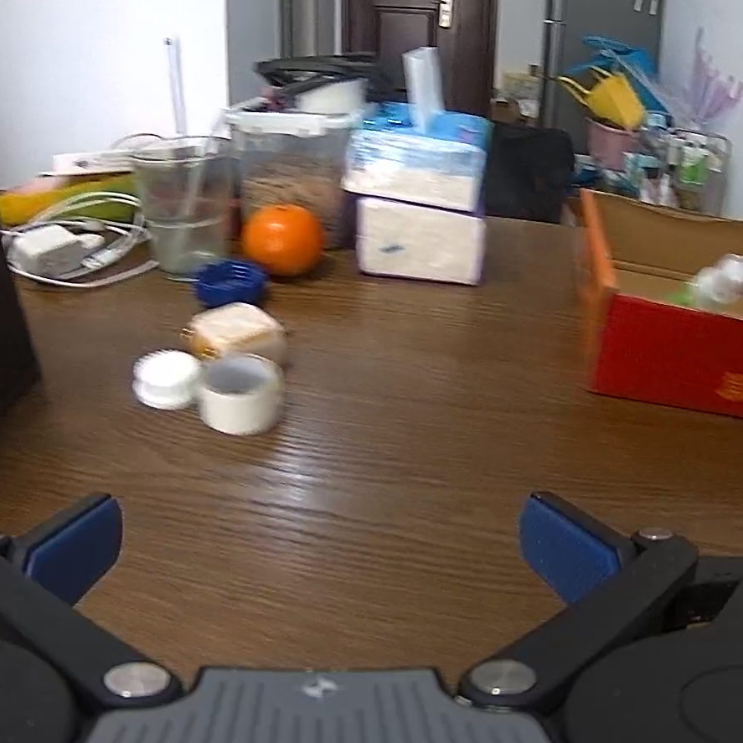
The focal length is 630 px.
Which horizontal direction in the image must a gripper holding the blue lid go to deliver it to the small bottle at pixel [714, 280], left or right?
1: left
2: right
2
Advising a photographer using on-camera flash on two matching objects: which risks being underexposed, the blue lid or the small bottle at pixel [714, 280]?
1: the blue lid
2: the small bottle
1
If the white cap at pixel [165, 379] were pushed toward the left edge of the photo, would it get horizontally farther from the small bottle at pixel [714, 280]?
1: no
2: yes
2
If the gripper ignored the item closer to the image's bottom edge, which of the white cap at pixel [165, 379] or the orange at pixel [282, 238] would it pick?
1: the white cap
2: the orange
2
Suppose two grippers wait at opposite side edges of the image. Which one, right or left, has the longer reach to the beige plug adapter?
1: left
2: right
2
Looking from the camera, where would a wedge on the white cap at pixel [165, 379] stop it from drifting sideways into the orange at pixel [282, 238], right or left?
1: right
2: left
1
